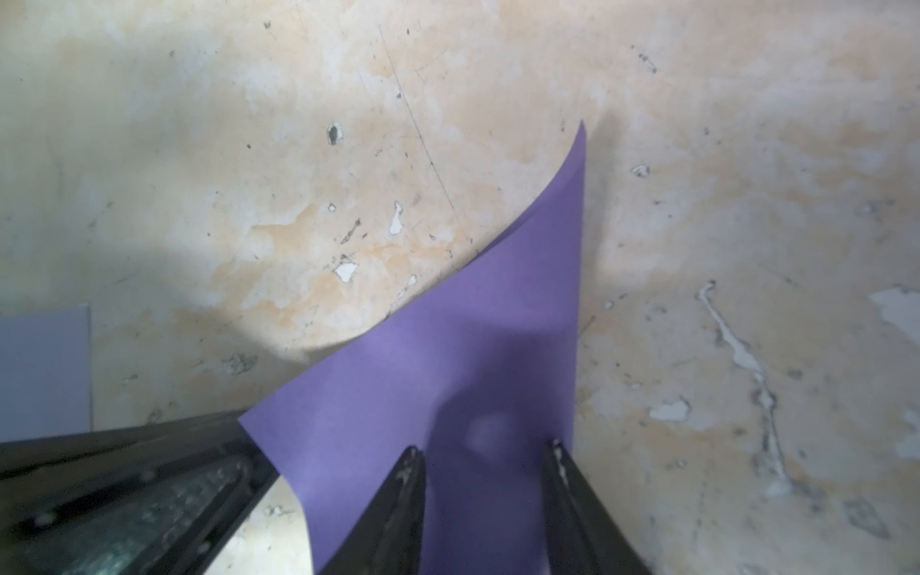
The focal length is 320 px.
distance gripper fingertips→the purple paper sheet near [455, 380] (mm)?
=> Around 23 millimeters.
